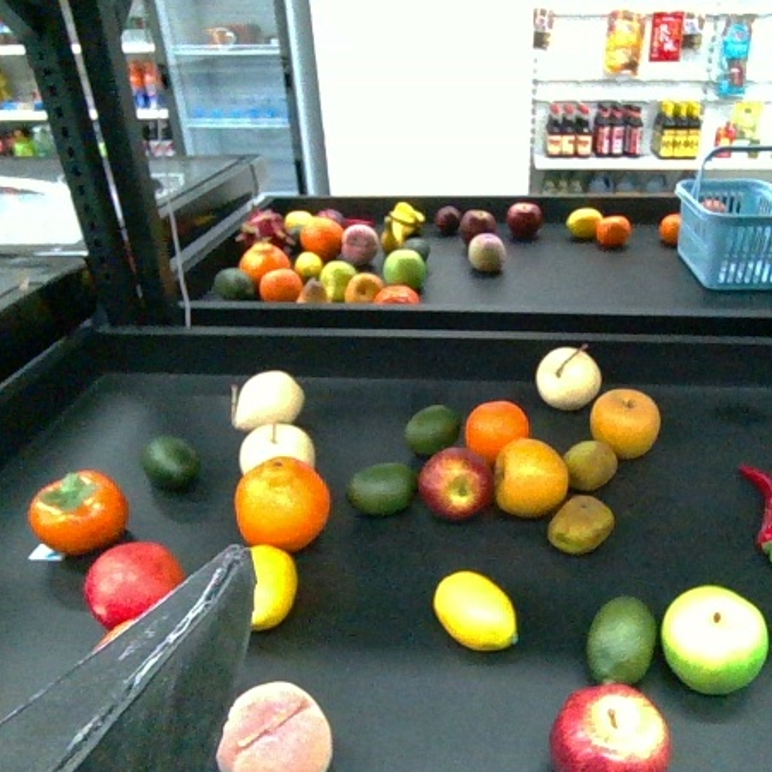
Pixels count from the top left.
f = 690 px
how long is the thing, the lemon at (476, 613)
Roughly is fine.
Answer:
0.09 m.
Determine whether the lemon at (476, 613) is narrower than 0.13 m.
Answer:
Yep.
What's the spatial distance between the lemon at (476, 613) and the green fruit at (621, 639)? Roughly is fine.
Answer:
0.13 m.
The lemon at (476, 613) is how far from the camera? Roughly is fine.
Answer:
0.60 m.
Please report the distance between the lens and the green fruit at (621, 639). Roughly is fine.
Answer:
0.57 m.
